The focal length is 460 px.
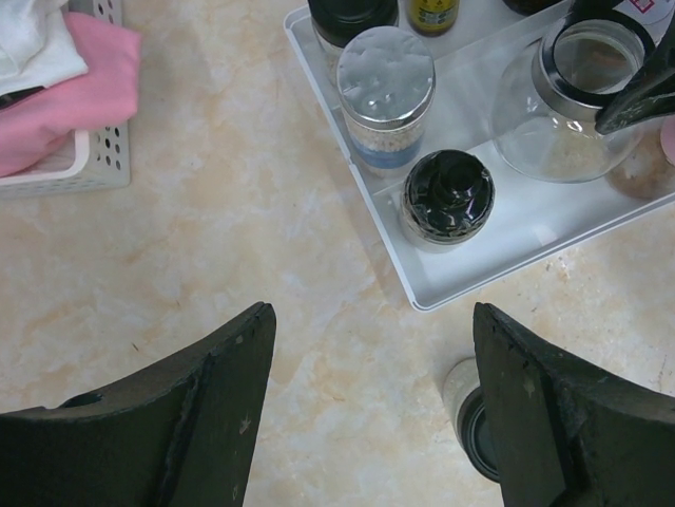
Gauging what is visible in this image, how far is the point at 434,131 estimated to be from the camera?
0.405 metres

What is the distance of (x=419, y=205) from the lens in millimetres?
291

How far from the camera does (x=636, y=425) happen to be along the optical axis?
2.17 inches

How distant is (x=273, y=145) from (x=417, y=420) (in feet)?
0.913

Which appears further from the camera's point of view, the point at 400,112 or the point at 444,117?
the point at 444,117

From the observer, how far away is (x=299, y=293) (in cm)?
41.3

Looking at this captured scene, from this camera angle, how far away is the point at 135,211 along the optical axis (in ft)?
1.429

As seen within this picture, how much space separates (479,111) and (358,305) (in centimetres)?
20.5

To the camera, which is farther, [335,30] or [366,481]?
[366,481]

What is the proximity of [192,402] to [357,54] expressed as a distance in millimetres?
228

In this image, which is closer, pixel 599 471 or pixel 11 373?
pixel 599 471

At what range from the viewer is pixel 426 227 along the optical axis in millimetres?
294

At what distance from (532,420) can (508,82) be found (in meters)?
0.274

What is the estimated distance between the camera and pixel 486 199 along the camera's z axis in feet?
0.940

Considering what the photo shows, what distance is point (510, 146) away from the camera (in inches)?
12.33

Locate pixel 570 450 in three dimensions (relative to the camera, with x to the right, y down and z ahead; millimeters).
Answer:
(40, 34, 74)

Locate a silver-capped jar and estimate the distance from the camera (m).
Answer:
(386, 79), 0.256 m

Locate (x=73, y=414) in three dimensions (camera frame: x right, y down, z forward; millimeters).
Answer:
(-33, 20, 60)
